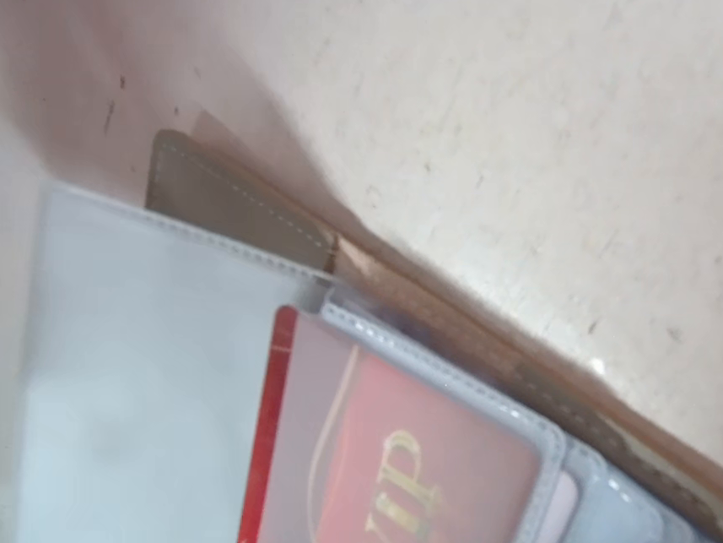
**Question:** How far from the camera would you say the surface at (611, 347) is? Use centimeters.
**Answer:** 7.8 cm

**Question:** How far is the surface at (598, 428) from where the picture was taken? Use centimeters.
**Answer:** 7.8 cm

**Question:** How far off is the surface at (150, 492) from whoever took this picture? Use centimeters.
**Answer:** 13.8 cm

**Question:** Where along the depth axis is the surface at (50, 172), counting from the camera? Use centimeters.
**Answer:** 20.5 cm

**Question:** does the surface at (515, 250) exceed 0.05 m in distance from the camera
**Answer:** yes

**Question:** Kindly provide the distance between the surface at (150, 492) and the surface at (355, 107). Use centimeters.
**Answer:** 9.2 cm

